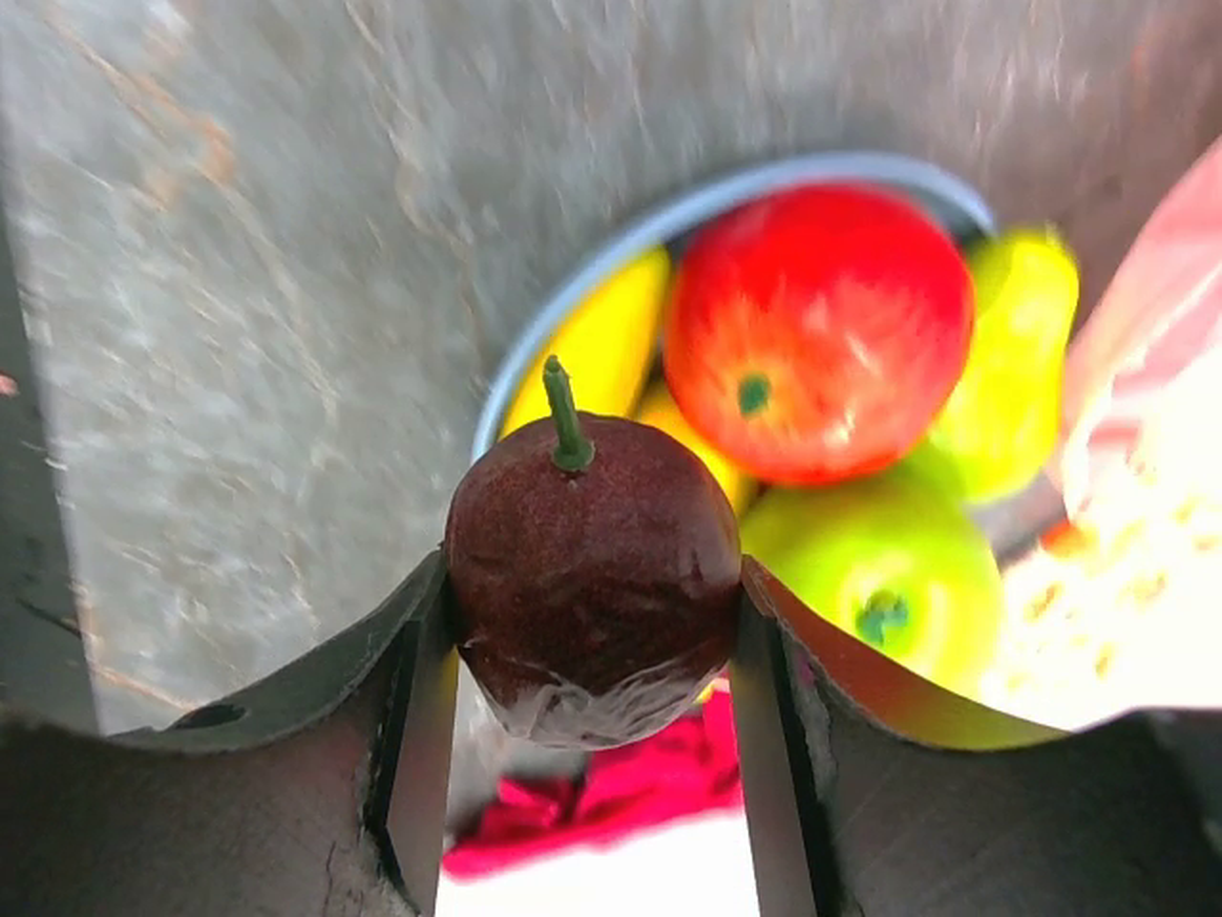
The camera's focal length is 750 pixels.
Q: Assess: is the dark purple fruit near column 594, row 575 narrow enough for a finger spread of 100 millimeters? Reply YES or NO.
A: YES
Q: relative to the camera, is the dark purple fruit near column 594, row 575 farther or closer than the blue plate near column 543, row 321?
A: Closer
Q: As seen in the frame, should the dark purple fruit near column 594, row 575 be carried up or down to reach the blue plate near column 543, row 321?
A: Up
